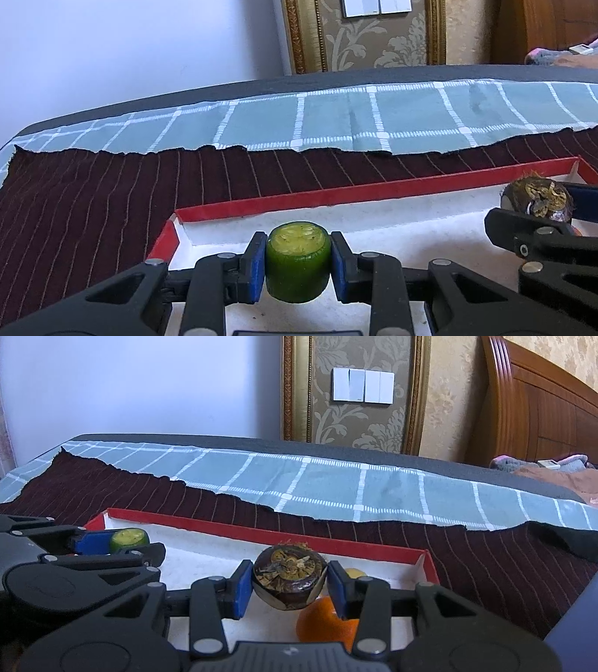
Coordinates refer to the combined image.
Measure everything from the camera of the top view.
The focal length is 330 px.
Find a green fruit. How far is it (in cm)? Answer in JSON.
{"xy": [297, 264], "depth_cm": 13.0}
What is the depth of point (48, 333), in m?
0.049
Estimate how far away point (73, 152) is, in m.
0.392
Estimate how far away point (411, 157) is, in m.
0.283
